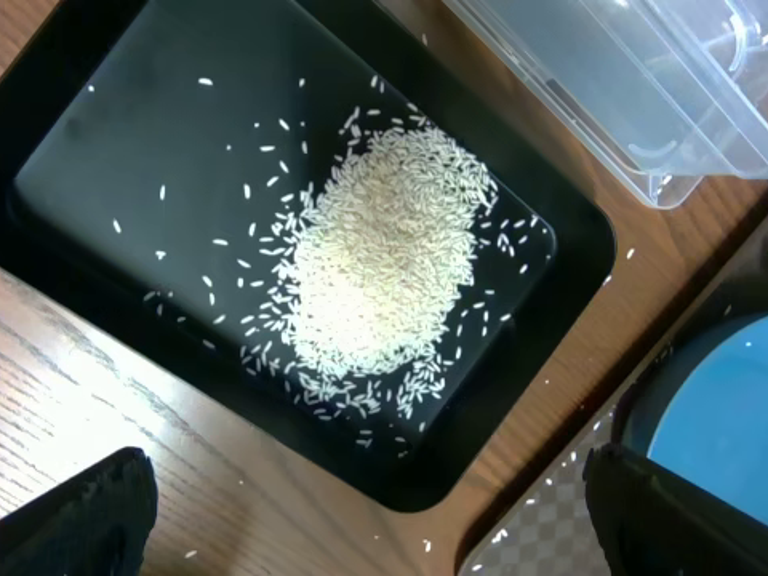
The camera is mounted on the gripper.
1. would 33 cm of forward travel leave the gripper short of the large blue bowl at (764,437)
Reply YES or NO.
NO.
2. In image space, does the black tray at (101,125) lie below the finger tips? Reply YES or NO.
NO.
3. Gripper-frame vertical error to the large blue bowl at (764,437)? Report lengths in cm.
17 cm down.
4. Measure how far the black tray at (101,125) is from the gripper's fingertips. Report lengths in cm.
22 cm.
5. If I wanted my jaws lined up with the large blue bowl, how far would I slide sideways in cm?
27 cm right.
